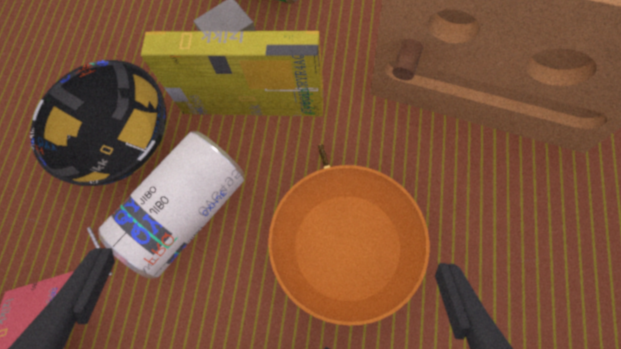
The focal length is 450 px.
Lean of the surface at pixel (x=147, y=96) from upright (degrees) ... 38
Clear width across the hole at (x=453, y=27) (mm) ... 37
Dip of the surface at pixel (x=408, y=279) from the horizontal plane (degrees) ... 61
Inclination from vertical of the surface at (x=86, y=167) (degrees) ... 45
